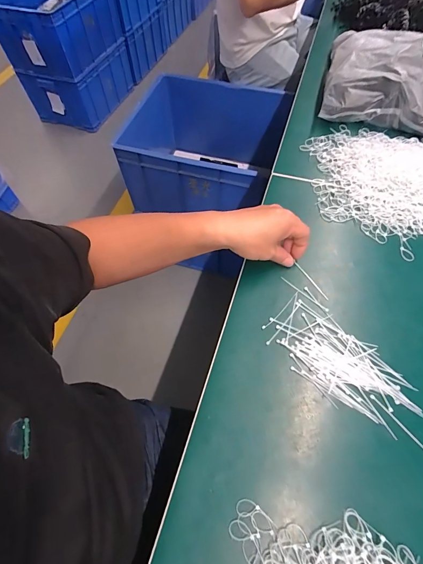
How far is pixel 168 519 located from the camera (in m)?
0.307

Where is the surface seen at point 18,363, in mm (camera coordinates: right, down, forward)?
(-148, 62, 233)

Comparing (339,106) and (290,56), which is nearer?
(339,106)

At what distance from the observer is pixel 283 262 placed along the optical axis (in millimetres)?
438

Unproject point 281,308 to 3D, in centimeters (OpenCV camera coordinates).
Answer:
(9.5, 3.5, 41.2)

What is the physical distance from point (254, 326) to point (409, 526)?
24.7cm

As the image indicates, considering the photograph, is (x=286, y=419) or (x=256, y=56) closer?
(x=286, y=419)

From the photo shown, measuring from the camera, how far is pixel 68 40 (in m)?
1.503

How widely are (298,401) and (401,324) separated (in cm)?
17.4

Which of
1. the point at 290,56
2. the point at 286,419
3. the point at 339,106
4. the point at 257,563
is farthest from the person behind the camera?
the point at 290,56

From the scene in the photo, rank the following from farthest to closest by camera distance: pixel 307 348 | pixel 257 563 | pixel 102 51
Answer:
pixel 102 51
pixel 307 348
pixel 257 563

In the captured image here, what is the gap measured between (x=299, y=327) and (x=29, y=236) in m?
0.325

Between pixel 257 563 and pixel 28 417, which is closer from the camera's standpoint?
pixel 28 417

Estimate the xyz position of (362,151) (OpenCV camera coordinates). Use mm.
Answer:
(278, -239, 552)

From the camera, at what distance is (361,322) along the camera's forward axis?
1.319ft

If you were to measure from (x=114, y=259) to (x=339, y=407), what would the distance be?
32.3cm

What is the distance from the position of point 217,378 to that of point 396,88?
1.974ft

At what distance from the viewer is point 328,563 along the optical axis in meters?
0.277

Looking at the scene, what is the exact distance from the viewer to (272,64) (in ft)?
3.399

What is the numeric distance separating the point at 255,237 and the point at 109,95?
77.94 inches

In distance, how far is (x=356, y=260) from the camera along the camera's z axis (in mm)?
455

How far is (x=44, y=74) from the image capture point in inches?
63.48

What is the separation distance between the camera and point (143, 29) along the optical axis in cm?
195.5
